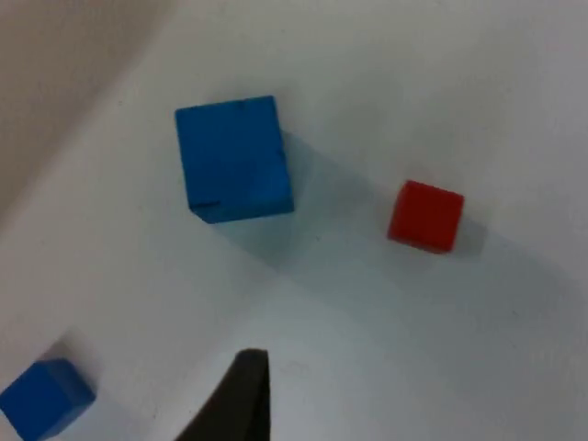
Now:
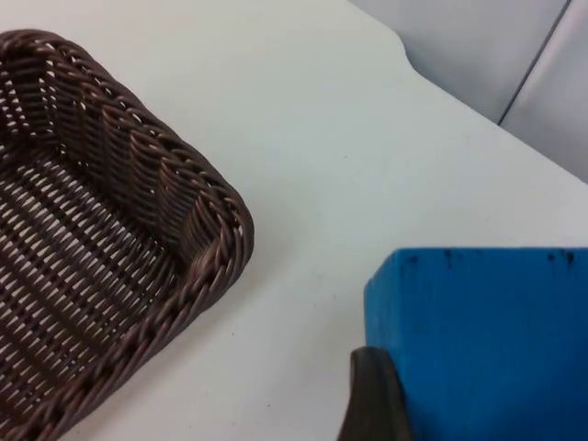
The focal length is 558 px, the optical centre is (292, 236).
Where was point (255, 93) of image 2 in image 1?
out of view
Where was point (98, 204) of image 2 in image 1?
out of view
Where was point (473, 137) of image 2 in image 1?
out of view
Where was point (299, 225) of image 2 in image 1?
out of view
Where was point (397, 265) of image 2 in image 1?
moved
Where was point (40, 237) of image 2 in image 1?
out of view
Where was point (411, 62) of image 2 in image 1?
out of view
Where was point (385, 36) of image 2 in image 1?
out of view
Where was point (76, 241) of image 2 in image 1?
out of view
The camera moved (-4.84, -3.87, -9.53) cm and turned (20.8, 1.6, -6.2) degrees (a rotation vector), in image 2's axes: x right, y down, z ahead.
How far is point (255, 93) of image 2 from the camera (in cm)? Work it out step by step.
Match in image 1: out of view, so can't triangulate
Estimated depth ≈ 52.6 cm
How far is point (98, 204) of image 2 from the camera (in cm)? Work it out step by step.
Match in image 1: out of view, so can't triangulate
Estimated depth ≈ 45.9 cm
